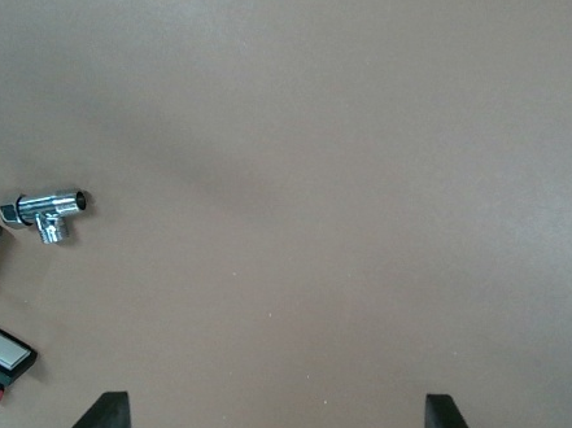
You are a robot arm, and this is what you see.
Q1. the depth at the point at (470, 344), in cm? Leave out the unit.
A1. 37.5

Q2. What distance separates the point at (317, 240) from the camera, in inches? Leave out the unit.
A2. 14.8

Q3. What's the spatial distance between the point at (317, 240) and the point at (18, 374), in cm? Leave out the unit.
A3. 25.8

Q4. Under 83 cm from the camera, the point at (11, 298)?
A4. Yes.

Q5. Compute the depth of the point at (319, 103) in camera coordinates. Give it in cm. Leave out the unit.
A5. 36.0

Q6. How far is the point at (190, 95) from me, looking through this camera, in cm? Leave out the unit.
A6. 37.0

